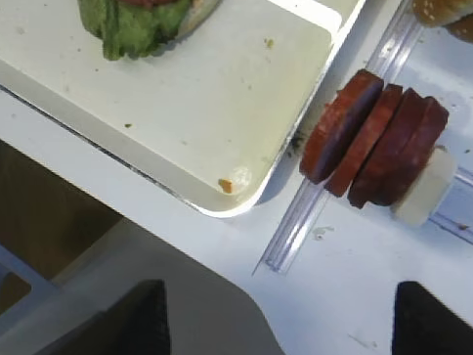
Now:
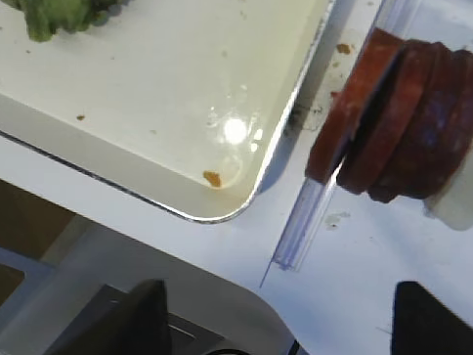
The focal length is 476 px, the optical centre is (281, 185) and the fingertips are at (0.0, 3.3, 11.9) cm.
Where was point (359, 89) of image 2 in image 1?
[345, 102]
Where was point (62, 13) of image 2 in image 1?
[131, 41]
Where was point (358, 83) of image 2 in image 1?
[345, 98]
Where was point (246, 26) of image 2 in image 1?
[269, 70]
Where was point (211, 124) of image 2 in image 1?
[230, 142]
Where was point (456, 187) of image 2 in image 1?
[414, 193]
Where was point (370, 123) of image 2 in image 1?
[352, 135]
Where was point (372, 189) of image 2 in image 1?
[351, 193]
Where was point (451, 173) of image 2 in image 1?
[410, 182]
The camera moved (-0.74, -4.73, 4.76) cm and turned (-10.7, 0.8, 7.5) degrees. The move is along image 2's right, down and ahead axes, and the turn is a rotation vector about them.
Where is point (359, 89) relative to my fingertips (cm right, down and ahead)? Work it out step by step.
In image 1: (345, 102)
Lens distortion: small
Corrected for the turn = (345, 102) rotated by (10.7, -0.8, -7.5) degrees = (324, -1)
Disparity in y = -1 - 89 = -90 px
Pixels from centre = -1 - 185 = -186 px
Depth = (focal length × move down - pixels from centre × move ahead) / disparity = (476 × (-4.73) - (-186) × 4.76) / (-90) = (-2251.48 - (-885.36)) / (-90) = -1366.12 / (-90) = 15.2 cm
Right of the camera = (x - centre x) × depth / focal length = (359 - 281) × 15.2 / 476 = 2.5 cm
Down from the camera = (y - centre y) × depth / focal length = (89 - 185) × 15.2 / 476 = -3.1 cm
Offset = (right, down, depth) - fingertips = (2.5, -3.1, 15.2) - (0.0, 3.3, 11.9) = (2.5, -6.4, 3.3) cm
Between the fingers? no
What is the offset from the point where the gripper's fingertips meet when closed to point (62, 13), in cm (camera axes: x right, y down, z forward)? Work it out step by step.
In image 1: (131, 41)
Lens distortion: small
Corrected for the turn = (131, 41) rotated by (10.7, -0.8, -7.5) degrees = (87, -40)
Disparity in y = -40 - 13 = -53 px
Pixels from centre = -40 - 185 = -225 px
Depth = (focal length × move down - pixels from centre × move ahead) / disparity = (476 × (-4.73) - (-225) × 4.76) / (-53) = (-2251.48 - (-1071)) / (-53) = -1180.48 / (-53) = 22.3 cm
Right of the camera ≈ -10.1 cm
Down from the camera ≈ -8.0 cm
Offset = (right, down, depth) - fingertips = (-10.1, -8.0, 22.3) - (0.0, 3.3, 11.9) = (-10.1, -11.3, 10.4) cm
Between the fingers? no
